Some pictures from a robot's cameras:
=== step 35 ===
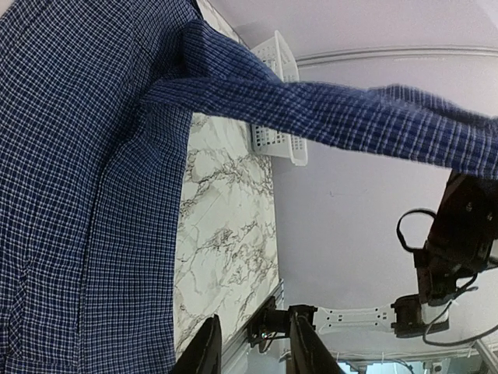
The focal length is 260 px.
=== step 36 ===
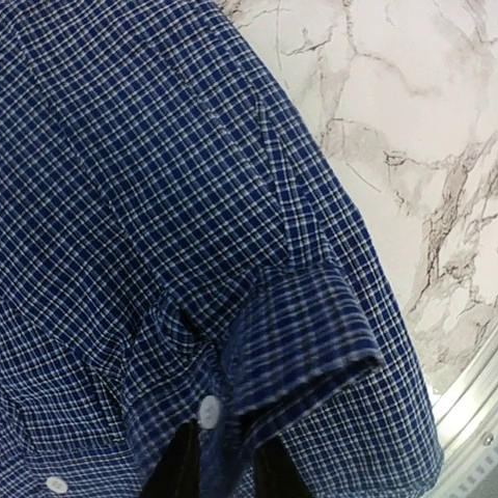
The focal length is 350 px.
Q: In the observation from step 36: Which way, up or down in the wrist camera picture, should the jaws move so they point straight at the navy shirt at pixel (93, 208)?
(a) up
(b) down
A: (a)
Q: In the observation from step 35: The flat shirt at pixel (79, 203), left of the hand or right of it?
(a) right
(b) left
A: (b)
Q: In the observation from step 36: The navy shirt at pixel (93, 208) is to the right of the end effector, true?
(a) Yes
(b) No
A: (b)
